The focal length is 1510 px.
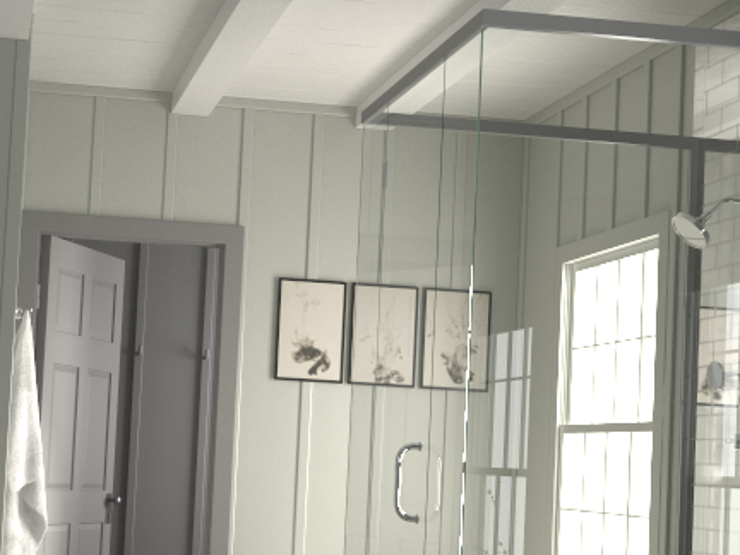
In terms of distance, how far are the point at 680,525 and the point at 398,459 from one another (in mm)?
771

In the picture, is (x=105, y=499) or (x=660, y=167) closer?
(x=660, y=167)

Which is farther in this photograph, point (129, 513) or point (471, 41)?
point (129, 513)

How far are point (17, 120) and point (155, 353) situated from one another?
258 cm

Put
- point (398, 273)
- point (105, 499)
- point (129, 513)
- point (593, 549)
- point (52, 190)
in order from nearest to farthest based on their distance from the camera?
point (593, 549) < point (398, 273) < point (52, 190) < point (105, 499) < point (129, 513)

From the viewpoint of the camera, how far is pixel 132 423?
790 cm

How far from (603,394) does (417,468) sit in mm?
596

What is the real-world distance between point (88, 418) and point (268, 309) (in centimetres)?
103

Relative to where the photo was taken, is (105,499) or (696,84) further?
(105,499)

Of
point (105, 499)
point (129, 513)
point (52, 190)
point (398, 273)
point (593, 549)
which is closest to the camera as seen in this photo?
point (593, 549)

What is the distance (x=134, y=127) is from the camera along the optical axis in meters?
6.78

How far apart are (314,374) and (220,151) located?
109 cm

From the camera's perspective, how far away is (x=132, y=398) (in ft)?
26.0

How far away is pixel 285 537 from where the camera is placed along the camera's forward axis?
6.75 metres

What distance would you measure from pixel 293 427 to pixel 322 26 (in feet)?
6.28

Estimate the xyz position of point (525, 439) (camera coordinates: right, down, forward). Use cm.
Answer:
(40, 42, 404)

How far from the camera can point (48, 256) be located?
21.8 feet

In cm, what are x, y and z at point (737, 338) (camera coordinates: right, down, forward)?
(96, 17, 422)

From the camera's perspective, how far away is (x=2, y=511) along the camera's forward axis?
544 cm

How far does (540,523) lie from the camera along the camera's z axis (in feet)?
13.2

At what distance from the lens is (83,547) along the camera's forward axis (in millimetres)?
6974

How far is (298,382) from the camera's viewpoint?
6.84m

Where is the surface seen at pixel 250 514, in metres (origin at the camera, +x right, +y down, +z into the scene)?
(-0.53, 1.06, 6.72)
